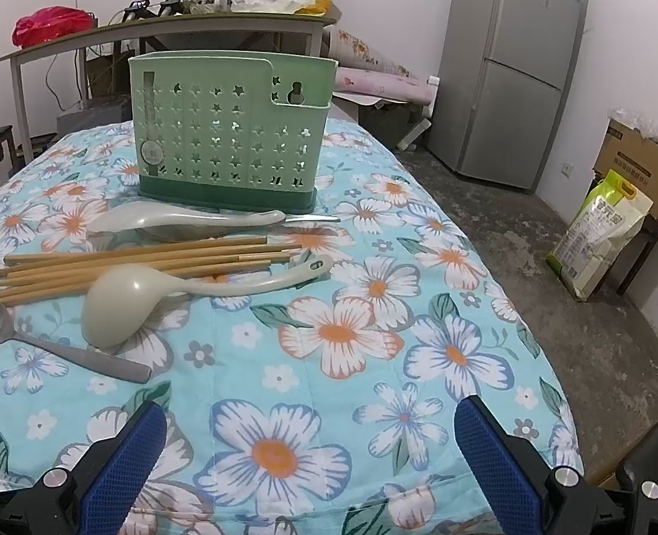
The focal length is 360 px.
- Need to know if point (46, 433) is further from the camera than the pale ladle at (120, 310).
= no
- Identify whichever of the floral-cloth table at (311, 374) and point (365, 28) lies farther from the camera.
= point (365, 28)
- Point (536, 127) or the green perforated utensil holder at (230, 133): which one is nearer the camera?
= green perforated utensil holder at (230, 133)
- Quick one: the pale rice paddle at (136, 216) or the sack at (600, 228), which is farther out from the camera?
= sack
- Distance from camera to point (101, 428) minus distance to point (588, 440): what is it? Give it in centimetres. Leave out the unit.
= -56.6
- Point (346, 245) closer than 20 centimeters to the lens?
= no
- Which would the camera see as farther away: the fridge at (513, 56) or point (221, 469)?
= fridge at (513, 56)
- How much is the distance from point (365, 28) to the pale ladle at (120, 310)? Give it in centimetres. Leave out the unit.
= 234.9
